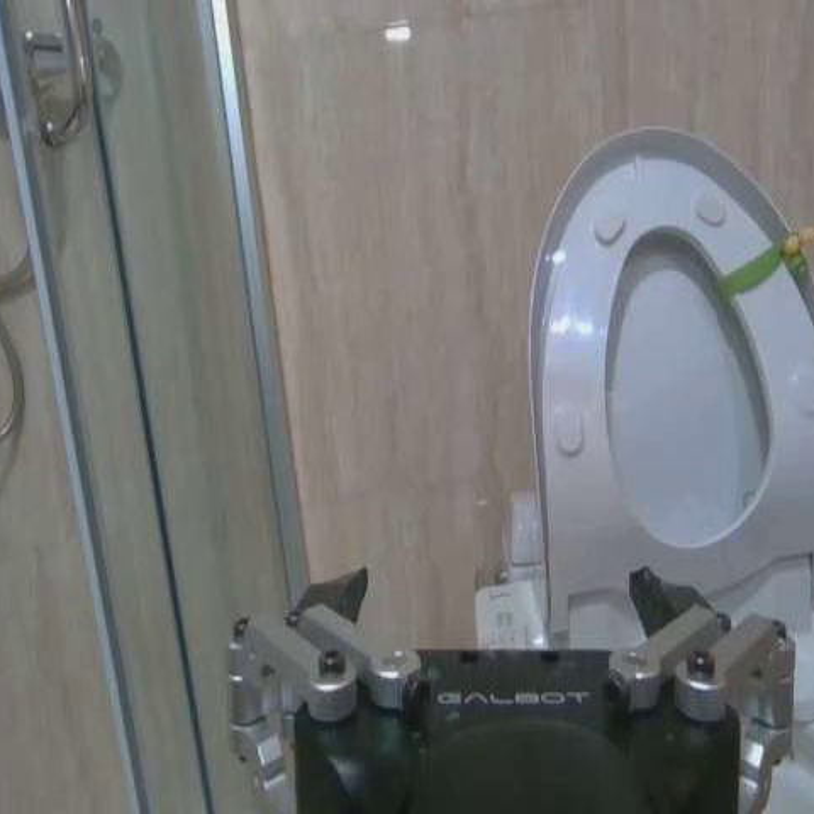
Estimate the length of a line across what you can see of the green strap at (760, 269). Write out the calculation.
Physical span ≈ 9.8 cm
Opposite edges: (724, 277), (806, 261)
Span in pixels = √((806 − 724)² + (277 − 261)²) = 84 px
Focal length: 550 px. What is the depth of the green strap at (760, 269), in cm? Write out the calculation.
Depth = focal length × physical span / span in pixels = 550 × 9.8 / 84 = 64.2 cm
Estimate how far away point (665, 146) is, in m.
0.710
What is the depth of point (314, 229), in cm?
95.0
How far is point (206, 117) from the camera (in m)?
0.871
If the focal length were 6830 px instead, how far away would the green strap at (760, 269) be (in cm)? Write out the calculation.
Depth = focal length × physical span / span in pixels = 6830 × 9.8 / 84 = 796.8 cm
